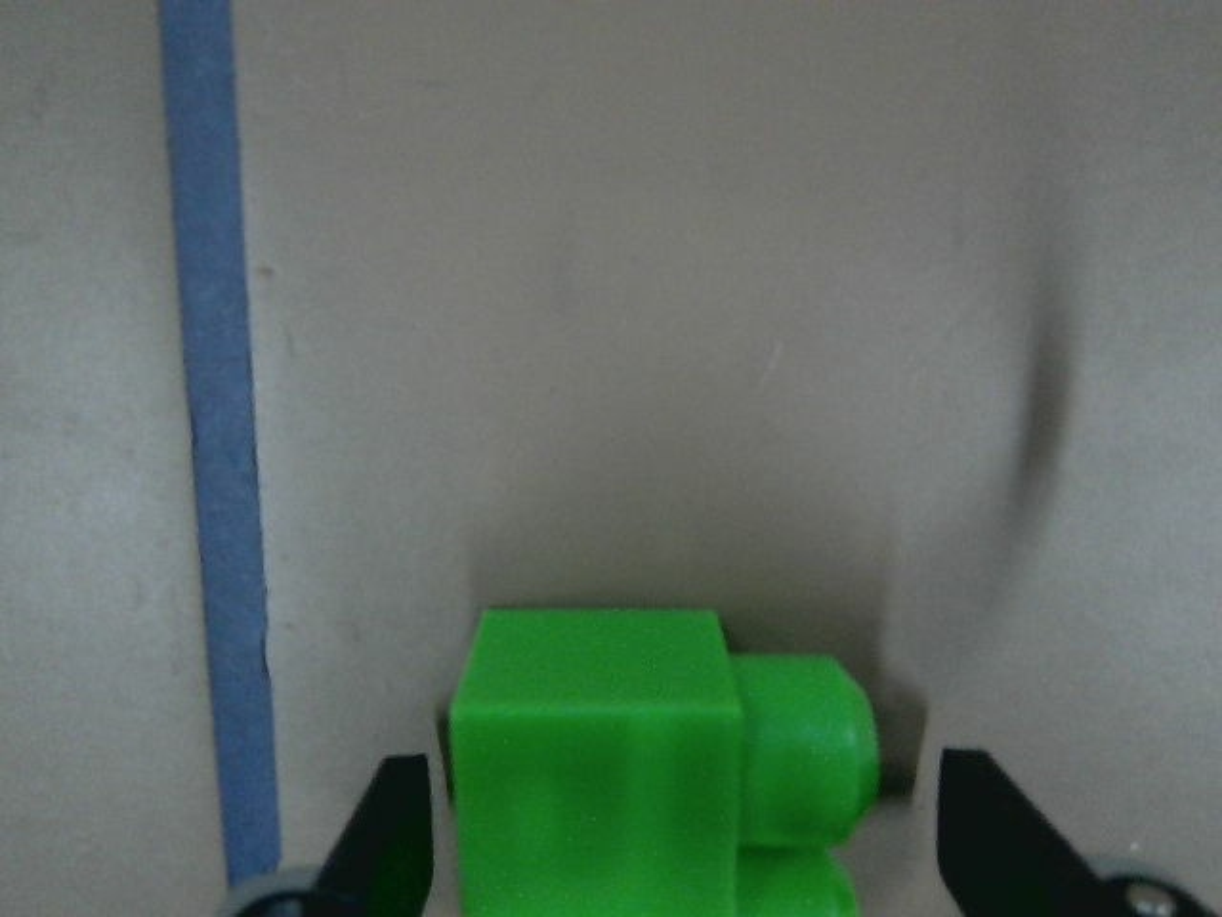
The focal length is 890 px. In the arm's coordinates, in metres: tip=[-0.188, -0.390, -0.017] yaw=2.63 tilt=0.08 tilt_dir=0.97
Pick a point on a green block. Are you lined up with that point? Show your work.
Green block: pixel (617, 746)
Where the gripper would land: (680, 778)
Gap right in the image ≈ -0.010 m
Gap up in the image ≈ 0.029 m
Image right, in the arm's axes = (cos(yaw), sin(yaw)) = (cos(2.63), sin(2.63)) = (-0.872, 0.490)
Image up, in the arm's axes = (-sin(yaw), cos(yaw)) = (-0.490, -0.872)
Move = gap right * image right + gap up * image up = -0.010 * (-0.872, 0.490) + 0.029 * (-0.490, -0.872) = (-0.005, -0.030) m
New position = tip + move = (-0.188, -0.390) + (-0.005, -0.030) = (-0.193, -0.420) m
Length of the move = sqrt((-0.005)^2 + (-0.030)^2) = 0.030 m
Lined up (within 0.02 m)? 0.030 >= 0.02, so no
